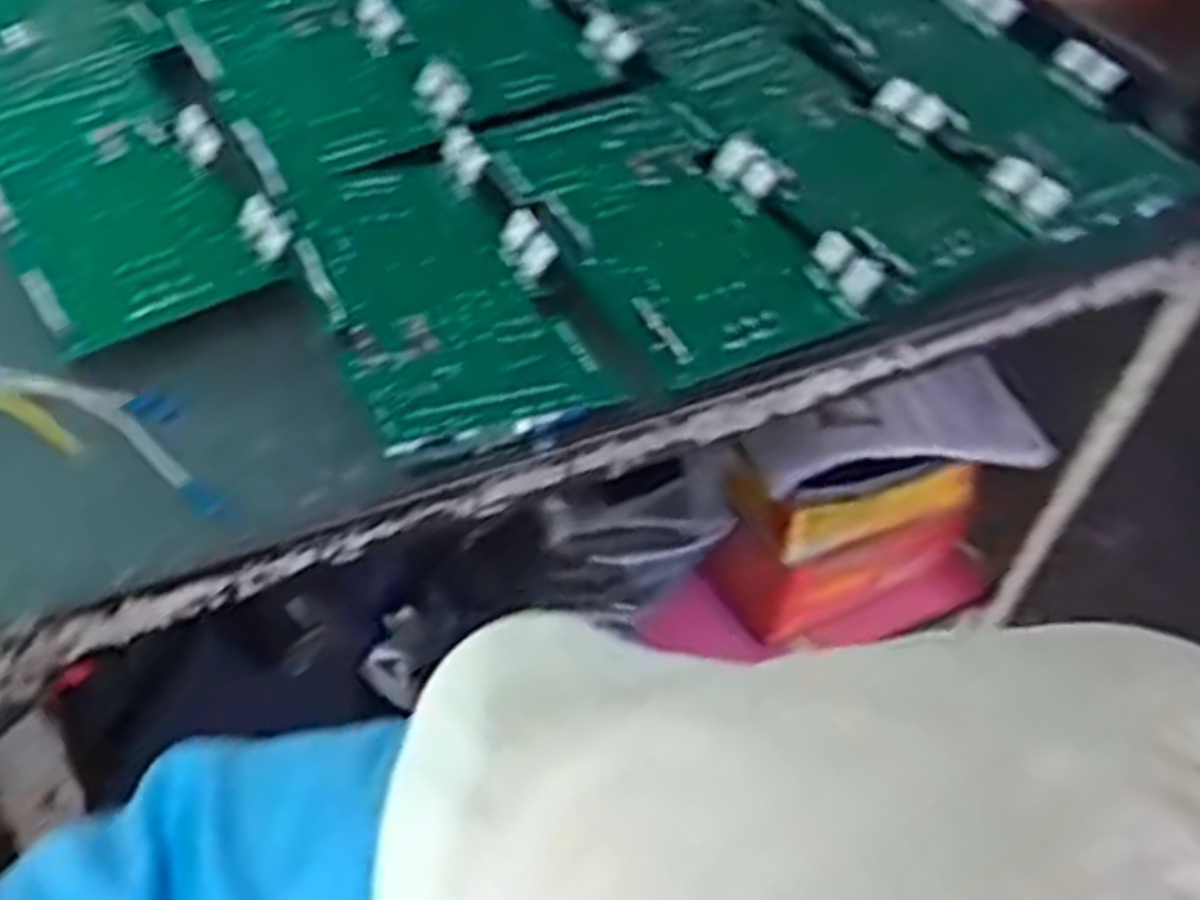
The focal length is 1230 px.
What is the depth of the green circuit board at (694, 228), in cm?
71.5
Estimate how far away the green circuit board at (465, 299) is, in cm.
65.9
